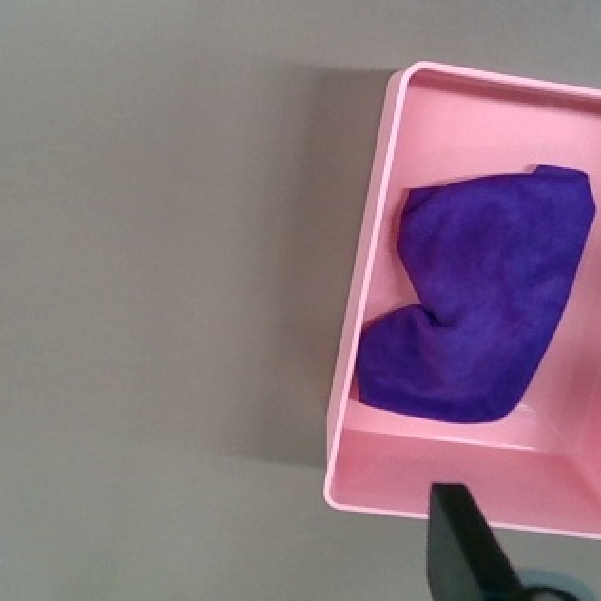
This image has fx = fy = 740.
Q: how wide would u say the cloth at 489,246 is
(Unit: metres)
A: about 0.135 metres
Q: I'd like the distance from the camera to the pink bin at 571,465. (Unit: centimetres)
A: about 62.5 centimetres
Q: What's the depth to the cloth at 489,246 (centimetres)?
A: about 55.5 centimetres
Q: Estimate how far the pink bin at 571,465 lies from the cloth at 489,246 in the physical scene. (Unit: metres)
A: about 0.221 metres
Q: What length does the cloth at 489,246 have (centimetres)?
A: about 20.8 centimetres
